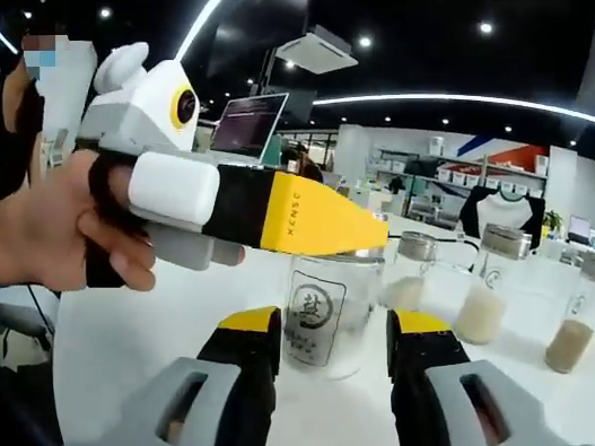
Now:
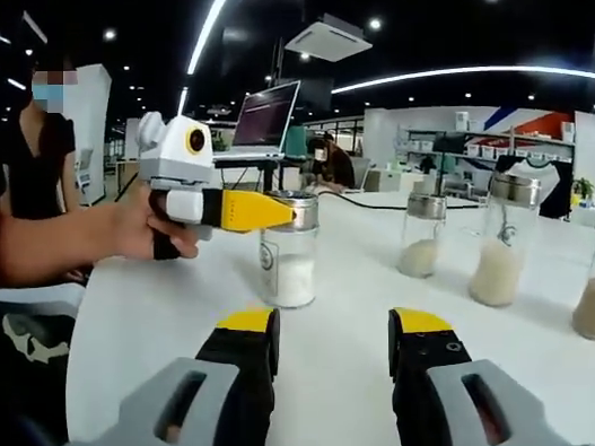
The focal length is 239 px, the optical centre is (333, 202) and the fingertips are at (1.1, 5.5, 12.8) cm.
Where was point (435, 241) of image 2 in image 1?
[421, 279]
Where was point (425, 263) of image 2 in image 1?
[409, 301]
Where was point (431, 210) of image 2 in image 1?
[421, 252]
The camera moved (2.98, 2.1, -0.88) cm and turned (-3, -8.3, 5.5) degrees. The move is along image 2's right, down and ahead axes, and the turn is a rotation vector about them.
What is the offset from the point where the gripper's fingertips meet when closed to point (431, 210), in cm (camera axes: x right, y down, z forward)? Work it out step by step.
Same point in image 1: (421, 252)
Lens distortion: small
Without the rotation = (421, 252) rotated by (3, 8.3, -5.5) degrees = (466, 231)
Shift in x = 466 - 431 = 35 px
Pixels from centre = 466 - 333 = 133 px
Depth = (focal length * move right - pixels from centre * move ahead) / shift = (239 * 2.98 - 133 * (-0.88)) / 35 = (712.22 - (-117.04)) / 35 = 829.26 / 35 = 23.7 cm
Right of the camera: about 10.3 cm
Down from the camera: about 0.8 cm
Offset = (right, down, depth) - fingertips = (10.3, 0.8, 23.7) - (1.1, 5.5, 12.8) = (9.2, -4.7, 10.9) cm
Would closing now pinch that exact spot? no
